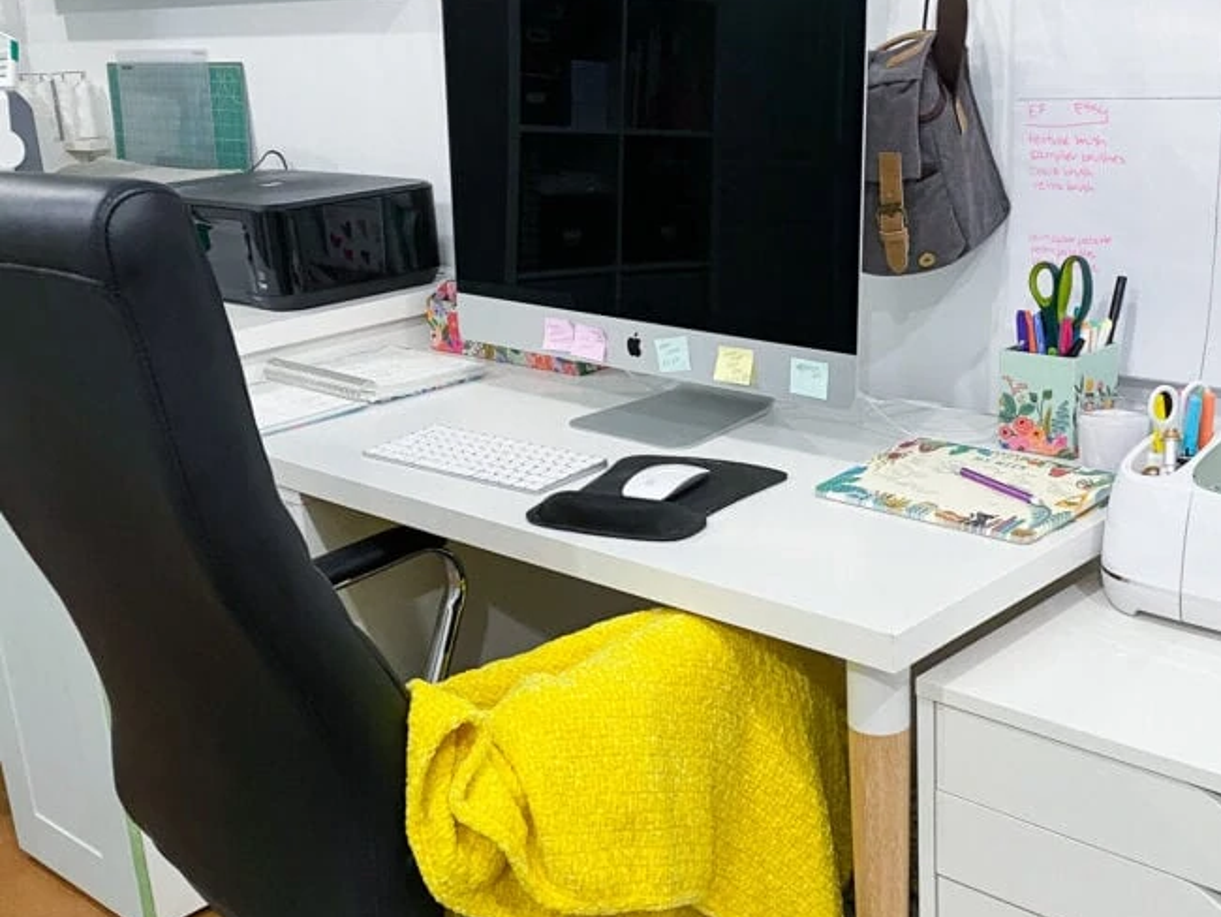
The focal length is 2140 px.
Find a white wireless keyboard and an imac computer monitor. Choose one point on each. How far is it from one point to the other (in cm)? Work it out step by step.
White wireless keyboard: at (487, 459), depth ≈ 213.4 cm
Imac computer monitor: at (664, 175), depth ≈ 214.0 cm
Gap in the image plane ≈ 33.3 cm
Depth gap = 214.0 - 213.4 = 0.6 cm
Total distance = √(gap in the image plane² + depth gap²) = √(33.3² + 0.6²) = 33.3 cm
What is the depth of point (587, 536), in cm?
194.7
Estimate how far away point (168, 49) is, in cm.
315.7
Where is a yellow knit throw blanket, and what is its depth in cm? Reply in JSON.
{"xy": [662, 823], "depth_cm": 178.0}
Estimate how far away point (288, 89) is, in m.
2.962
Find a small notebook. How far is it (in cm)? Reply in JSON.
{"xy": [962, 498], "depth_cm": 198.8}
